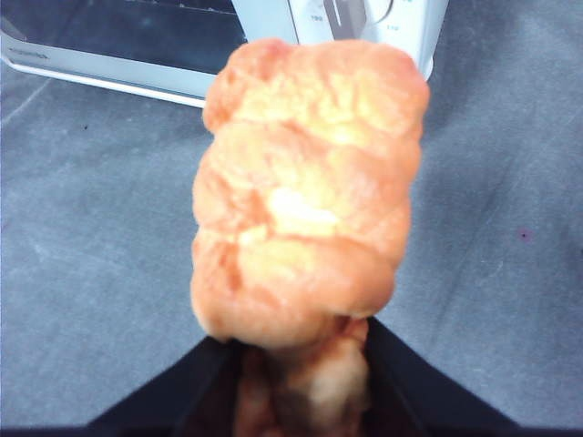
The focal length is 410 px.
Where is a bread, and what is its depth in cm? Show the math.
Position in the image: (305, 191)
Opposite edges: (196, 223), (403, 254)
Size in pixels = sqrt((403 - 196)^2 + (254 - 223)^2) = 209 px
Physical size ≈ 4.5 cm
Distance = focal length * physical size / size in pixels = 410 * 4.5 / 209 = 8.8 cm
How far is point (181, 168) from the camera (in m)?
0.350
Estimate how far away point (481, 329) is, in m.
0.267
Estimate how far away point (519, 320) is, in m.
0.265
